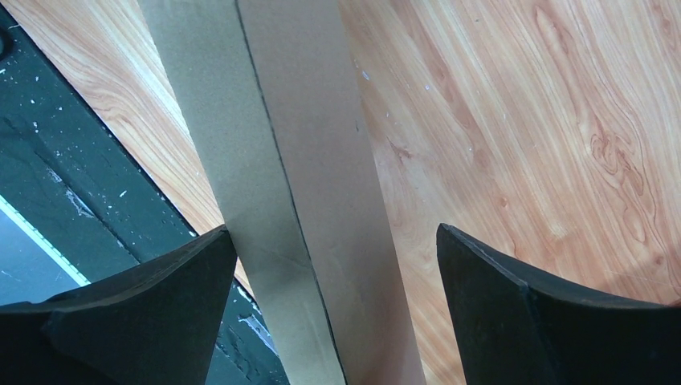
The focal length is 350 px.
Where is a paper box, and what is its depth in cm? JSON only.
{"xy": [298, 177], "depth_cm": 11.4}
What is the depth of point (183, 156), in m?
0.31
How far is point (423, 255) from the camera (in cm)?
34.3
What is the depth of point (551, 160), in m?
0.32
